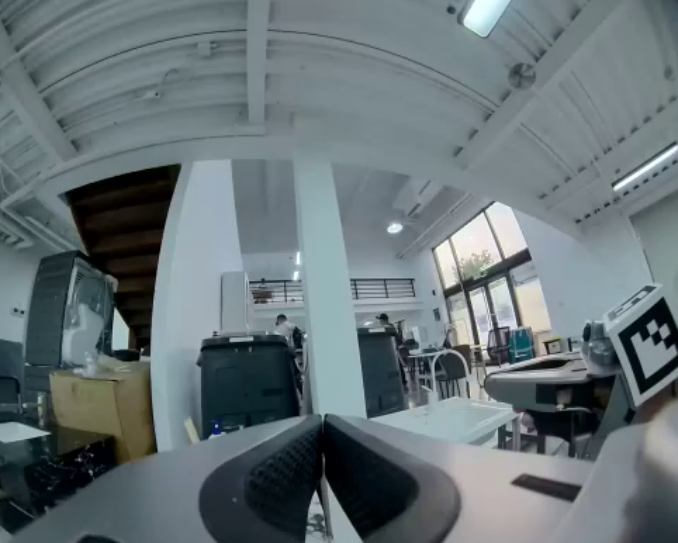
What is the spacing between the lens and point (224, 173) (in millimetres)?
2485

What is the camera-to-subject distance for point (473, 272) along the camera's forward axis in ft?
18.723

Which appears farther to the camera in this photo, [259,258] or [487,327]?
[259,258]

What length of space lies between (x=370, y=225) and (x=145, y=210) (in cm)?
567.5

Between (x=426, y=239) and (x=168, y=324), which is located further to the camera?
(x=426, y=239)

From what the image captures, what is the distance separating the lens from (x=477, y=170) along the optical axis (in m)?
1.985

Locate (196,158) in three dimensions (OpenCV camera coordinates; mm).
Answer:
(-1074, -927, 1391)

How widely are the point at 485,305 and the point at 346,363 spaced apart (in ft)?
19.699

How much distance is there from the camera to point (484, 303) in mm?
5330

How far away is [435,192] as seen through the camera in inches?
209.14

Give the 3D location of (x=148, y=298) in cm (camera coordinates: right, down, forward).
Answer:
(-233.0, 25.2, 201.9)

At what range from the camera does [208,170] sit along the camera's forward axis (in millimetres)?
1802

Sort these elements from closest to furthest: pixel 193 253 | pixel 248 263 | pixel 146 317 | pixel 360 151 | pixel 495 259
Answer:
pixel 193 253
pixel 360 151
pixel 146 317
pixel 495 259
pixel 248 263

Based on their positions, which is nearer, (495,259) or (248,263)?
(495,259)

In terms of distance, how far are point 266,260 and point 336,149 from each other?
5499mm

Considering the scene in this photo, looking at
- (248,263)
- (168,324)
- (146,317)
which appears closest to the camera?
(168,324)

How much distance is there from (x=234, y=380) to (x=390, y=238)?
6721 millimetres

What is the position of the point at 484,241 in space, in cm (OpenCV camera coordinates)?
(401.3, -94.0, 541.4)

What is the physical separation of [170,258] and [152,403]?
2.749 feet

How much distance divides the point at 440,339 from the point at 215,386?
21.280 feet

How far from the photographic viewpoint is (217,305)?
195.2 centimetres

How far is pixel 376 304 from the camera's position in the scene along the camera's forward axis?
19.765 ft

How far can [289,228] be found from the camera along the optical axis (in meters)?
5.785
